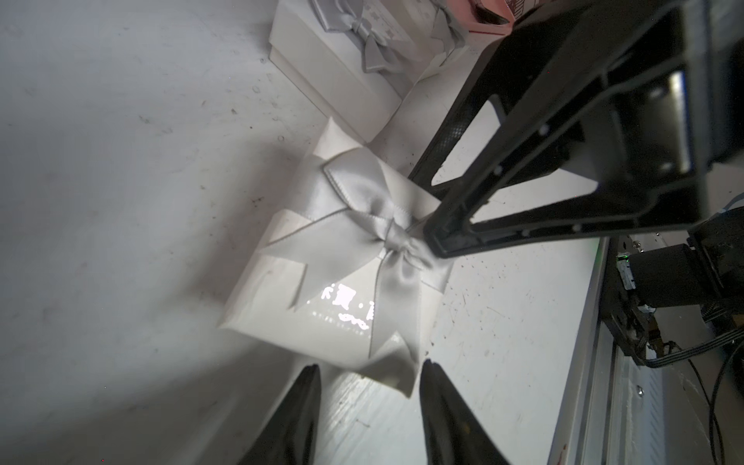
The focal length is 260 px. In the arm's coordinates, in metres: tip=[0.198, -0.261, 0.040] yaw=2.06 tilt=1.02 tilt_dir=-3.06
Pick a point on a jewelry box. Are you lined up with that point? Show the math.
Jewelry box: pixel (264, 297)
Spot straight below the gripper: (370, 375)
Error right in the picture ≈ -0.042 m
Error up in the picture ≈ 0.021 m
Picture right, in the arm's axes = (cos(yaw), sin(yaw)) = (cos(2.06), sin(2.06)) = (-0.470, 0.883)
Picture up, in the arm's axes = (-sin(yaw), cos(yaw)) = (-0.883, -0.470)
Move = error right * picture right + error up * picture up = -0.042 * (-0.470, 0.883) + 0.021 * (-0.883, -0.470) = (0.001, -0.047) m
Goal = tip + move = (0.198, -0.261) + (0.001, -0.047) = (0.199, -0.308) m
Distance to move = sqrt(0.001^2 + (-0.047)^2) = 0.047 m
Lined up (within 0.02 m)? 0.047 >= 0.02, so no
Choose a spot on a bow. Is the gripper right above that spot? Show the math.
Bow: pixel (361, 200)
Spot straight below the gripper: (370, 375)
Error right in the picture ≈ -0.017 m
Error up in the picture ≈ 0.052 m
Picture right, in the arm's axes = (cos(yaw), sin(yaw)) = (cos(2.06), sin(2.06)) = (-0.470, 0.883)
Picture up, in the arm's axes = (-sin(yaw), cos(yaw)) = (-0.883, -0.470)
Move = error right * picture right + error up * picture up = -0.017 * (-0.470, 0.883) + 0.052 * (-0.883, -0.470) = (-0.038, -0.039) m
Goal = tip + move = (0.198, -0.261) + (-0.038, -0.039) = (0.160, -0.300) m
Distance to move = sqrt((-0.038)^2 + (-0.039)^2) = 0.054 m
Lined up (within 0.02 m)? 0.054 >= 0.02, so no
